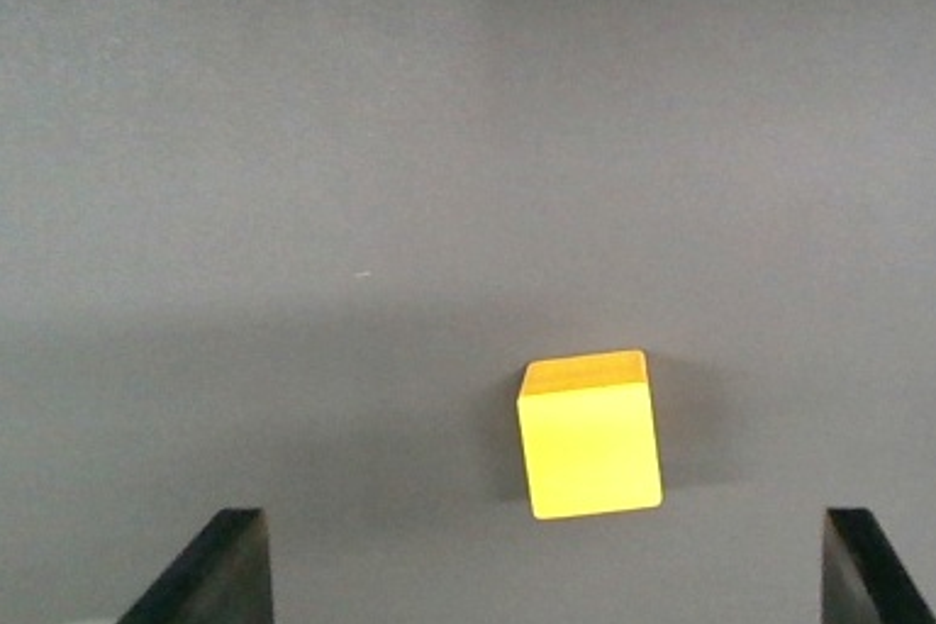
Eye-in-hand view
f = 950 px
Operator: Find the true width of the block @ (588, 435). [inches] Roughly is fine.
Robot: The block @ (588, 435): about 2 inches.
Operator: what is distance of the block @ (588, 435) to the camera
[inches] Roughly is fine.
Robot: Approximately 14 inches.
